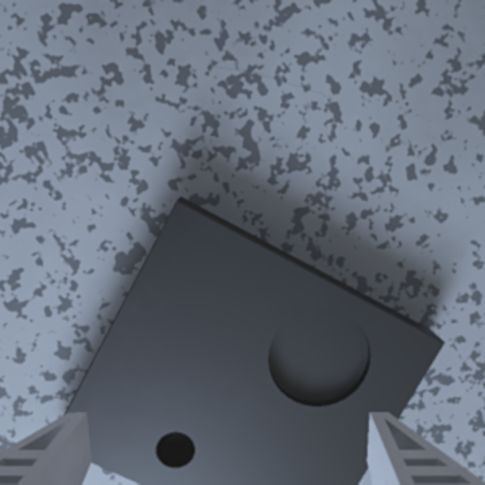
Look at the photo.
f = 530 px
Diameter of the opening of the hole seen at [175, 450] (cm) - 1.2 centimetres
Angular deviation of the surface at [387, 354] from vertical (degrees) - 90 degrees
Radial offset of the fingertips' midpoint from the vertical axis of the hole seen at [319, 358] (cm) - 2.8 centimetres
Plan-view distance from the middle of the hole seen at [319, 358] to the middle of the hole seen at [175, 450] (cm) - 5.3 centimetres
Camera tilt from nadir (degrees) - 10 degrees
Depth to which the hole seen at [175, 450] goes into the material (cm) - 1.2 centimetres
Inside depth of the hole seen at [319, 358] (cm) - 0.4 centimetres
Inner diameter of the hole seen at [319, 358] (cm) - 3.2 centimetres
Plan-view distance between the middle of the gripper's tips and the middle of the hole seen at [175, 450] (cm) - 2.9 centimetres
